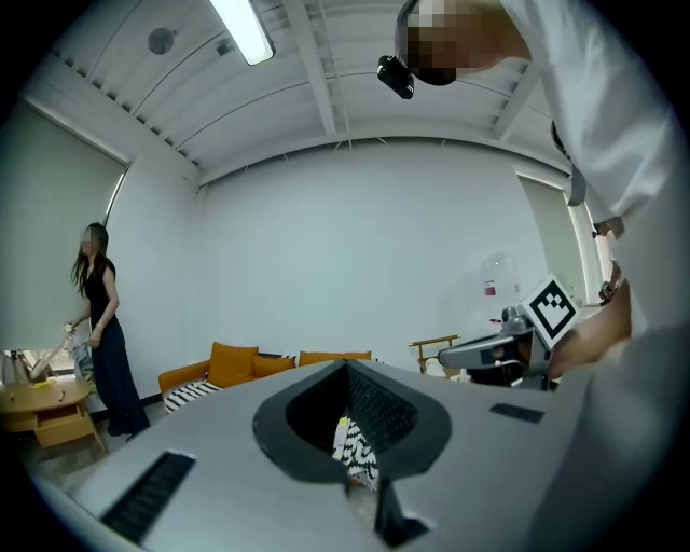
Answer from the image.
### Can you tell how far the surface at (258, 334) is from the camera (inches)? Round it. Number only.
54

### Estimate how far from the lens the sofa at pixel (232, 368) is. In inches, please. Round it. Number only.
44

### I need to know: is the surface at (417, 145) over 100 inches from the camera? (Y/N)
N.

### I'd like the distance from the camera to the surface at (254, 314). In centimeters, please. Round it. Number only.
140

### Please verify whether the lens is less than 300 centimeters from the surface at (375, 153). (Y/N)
Y.

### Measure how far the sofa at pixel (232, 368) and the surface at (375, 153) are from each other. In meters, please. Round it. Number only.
2.48

